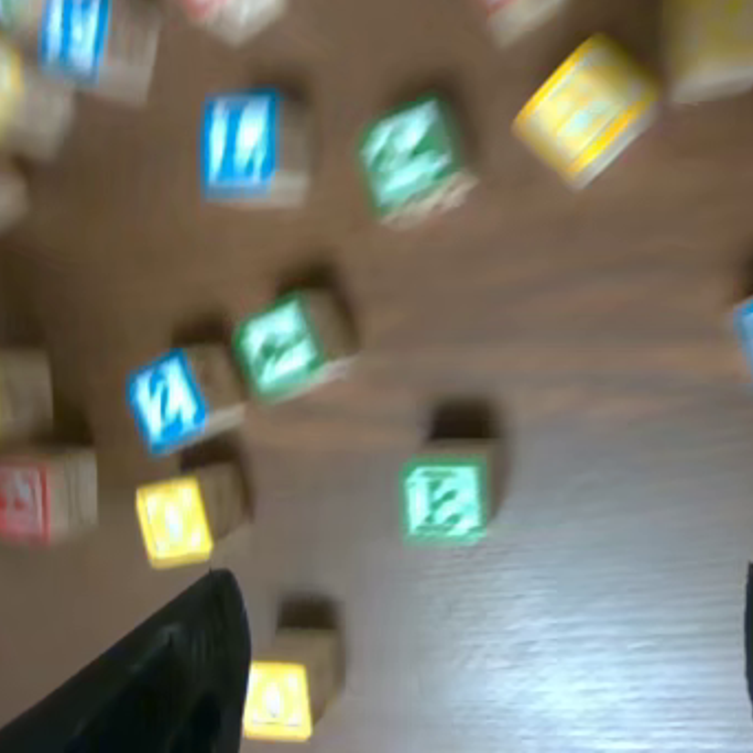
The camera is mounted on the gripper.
<question>Please determine whether the yellow block near (166, 500) exceeds 11 cm in straight-line distance from the gripper's fingertips. Yes or no?</question>
<answer>Yes.</answer>
<question>Which horizontal direction does the yellow cube near (734, 25) take toward the green cube near (410, 148) in this image, right or left?</question>
<answer>Left.</answer>
<question>To head to the yellow block near (166, 500), should the green cube near (410, 148) move down or up in the image?</question>
<answer>Down.</answer>
<question>In the picture, does the path from the yellow cube near (734, 25) to the green cube near (410, 148) go down or up?</question>
<answer>Down.</answer>
